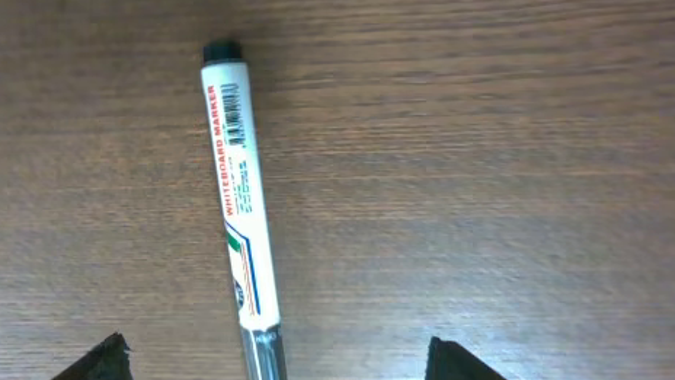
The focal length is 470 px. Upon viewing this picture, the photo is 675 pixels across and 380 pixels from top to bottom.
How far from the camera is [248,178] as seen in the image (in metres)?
0.161

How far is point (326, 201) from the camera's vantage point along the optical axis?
0.178 metres

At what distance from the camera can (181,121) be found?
17.3cm

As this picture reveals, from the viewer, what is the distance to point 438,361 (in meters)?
0.092

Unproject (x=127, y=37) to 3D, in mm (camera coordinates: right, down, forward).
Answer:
(-79, -57, 168)

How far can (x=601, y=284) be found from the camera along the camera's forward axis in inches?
7.35

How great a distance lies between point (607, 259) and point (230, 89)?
0.150 m

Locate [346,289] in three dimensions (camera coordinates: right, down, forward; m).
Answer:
(0.003, 0.038, 0.182)

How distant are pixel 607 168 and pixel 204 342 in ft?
0.540

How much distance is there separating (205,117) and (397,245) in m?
0.087

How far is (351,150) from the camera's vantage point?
17.7 centimetres

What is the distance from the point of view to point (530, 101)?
17.8 centimetres

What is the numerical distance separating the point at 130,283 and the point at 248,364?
5.6 centimetres

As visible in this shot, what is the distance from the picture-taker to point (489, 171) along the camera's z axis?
18.0 centimetres

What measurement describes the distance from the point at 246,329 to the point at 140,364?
53 millimetres

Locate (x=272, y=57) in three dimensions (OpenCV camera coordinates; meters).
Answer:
(-0.024, -0.049, 0.172)

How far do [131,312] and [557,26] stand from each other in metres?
0.191

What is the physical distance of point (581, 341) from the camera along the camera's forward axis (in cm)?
18.9
